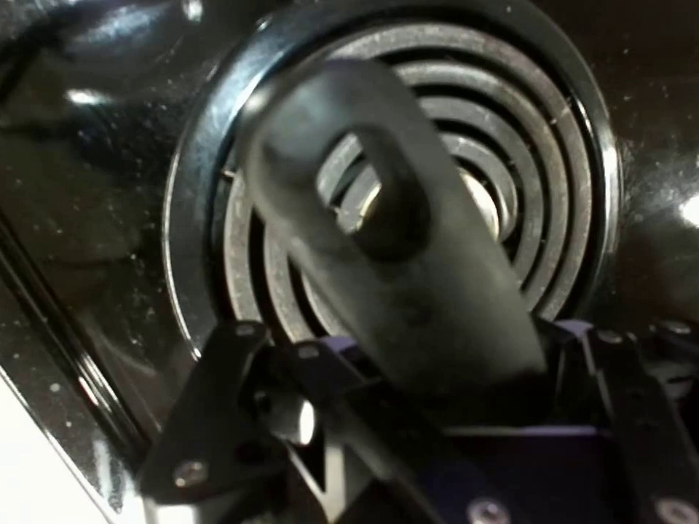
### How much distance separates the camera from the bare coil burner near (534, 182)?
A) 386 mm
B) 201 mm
B

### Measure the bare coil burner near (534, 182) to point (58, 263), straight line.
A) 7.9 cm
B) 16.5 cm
B

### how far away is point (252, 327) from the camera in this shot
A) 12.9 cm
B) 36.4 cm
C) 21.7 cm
A

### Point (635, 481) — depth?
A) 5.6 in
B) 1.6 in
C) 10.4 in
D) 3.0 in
D

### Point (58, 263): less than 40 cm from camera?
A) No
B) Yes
B

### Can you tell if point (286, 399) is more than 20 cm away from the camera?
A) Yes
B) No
B

